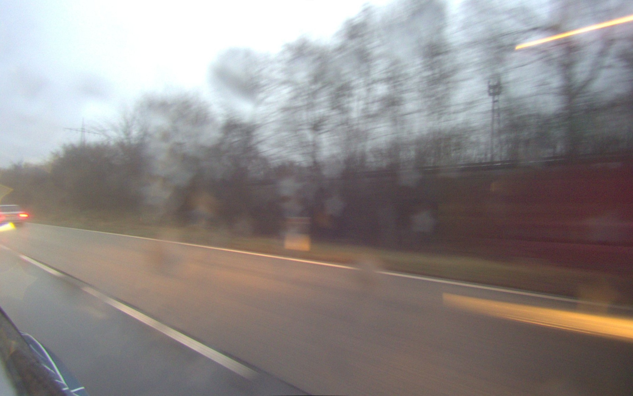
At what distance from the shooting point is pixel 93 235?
47.9 ft

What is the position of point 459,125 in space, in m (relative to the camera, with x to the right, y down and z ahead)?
(5.50, -2.60, 12.27)

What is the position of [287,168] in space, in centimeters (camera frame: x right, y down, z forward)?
(-121, -139, 1634)

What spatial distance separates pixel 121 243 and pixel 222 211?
906 centimetres

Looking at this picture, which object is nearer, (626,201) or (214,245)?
(626,201)

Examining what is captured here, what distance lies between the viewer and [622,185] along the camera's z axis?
949cm

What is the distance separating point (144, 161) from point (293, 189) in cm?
1653

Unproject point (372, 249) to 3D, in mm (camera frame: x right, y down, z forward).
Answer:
(2269, 1891, 12247)

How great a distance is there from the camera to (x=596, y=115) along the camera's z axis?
940 cm

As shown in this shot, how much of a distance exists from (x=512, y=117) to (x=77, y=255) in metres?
15.8

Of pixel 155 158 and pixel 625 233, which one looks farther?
pixel 155 158

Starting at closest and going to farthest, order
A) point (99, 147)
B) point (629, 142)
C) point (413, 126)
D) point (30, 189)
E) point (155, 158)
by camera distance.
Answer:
1. point (629, 142)
2. point (413, 126)
3. point (155, 158)
4. point (99, 147)
5. point (30, 189)

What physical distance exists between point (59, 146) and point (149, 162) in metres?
14.8

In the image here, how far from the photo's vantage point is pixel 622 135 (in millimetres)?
8845

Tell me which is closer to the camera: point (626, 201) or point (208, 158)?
point (626, 201)

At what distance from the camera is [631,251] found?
8979 millimetres

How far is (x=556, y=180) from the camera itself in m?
9.08

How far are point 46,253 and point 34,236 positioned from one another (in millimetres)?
7210

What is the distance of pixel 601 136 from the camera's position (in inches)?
343

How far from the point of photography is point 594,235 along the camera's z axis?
8770mm

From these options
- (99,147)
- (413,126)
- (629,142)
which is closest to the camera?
(629,142)

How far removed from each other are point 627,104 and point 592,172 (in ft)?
6.23

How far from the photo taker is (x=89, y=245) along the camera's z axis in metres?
11.5
